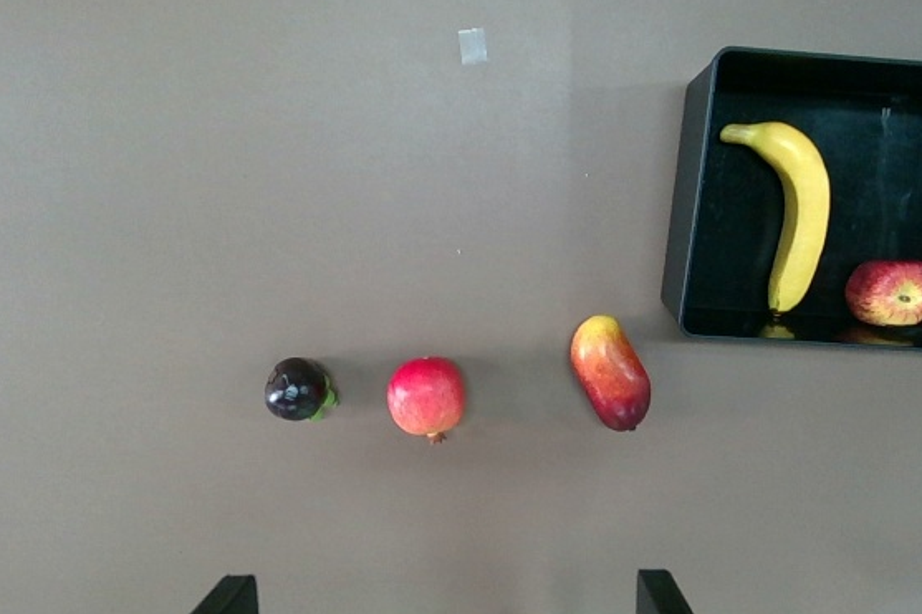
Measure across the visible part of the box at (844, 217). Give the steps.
Actual size ≈ 24.8 cm
Endpoints: (837, 339), (855, 57)
Apparent size = √((855 − 837)² + (339 − 57)²) = 283 px
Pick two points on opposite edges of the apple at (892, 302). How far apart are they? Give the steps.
Actual size ≈ 6.3 cm
Endpoints: (892, 260), (892, 326)
Apparent size = 326 − 260 = 66 px
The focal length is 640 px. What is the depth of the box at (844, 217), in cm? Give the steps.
Distance from the camera = focal length × actual size ÷ apparent size = 640 × 24.8 ÷ 283 = 56.1 cm
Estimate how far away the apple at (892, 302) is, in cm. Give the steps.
Distance from the camera = focal length × actual size ÷ apparent size = 640 × 6.3 ÷ 66 = 61.1 cm
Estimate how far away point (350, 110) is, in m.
0.609
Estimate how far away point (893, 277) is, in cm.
59.7
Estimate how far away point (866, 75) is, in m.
0.553
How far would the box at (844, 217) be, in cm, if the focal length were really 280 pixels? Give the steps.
Distance from the camera = focal length × actual size ÷ apparent size = 280 × 24.8 ÷ 283 = 24.5 cm
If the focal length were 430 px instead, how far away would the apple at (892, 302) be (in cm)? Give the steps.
Distance from the camera = focal length × actual size ÷ apparent size = 430 × 6.3 ÷ 66 = 41.0 cm
